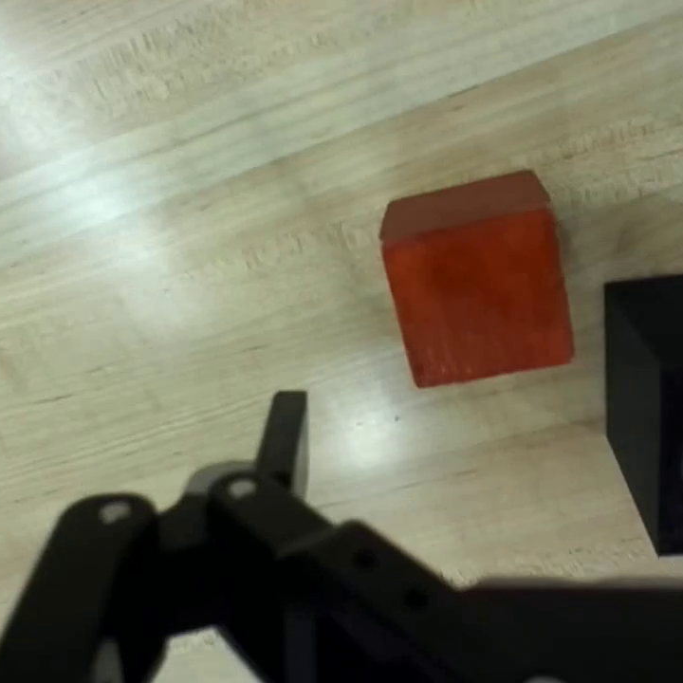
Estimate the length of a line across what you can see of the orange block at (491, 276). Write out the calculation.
Actual span ~ 4.7 cm
Edges: (392, 294), (559, 264)
Span in the image = sqrt((559 - 392)**2 + (294 - 264)**2) = 170 px
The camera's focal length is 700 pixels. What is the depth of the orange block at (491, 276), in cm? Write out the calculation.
Distance = focal length * actual span / span in the image = 700 * 4.7 / 170 = 19.4 cm
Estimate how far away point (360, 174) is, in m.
0.237
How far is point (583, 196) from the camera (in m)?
0.234
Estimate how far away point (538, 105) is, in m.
0.223
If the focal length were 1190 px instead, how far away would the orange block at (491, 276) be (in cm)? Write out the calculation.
Distance = focal length * actual span / span in the image = 1190 * 4.7 / 170 = 32.9 cm
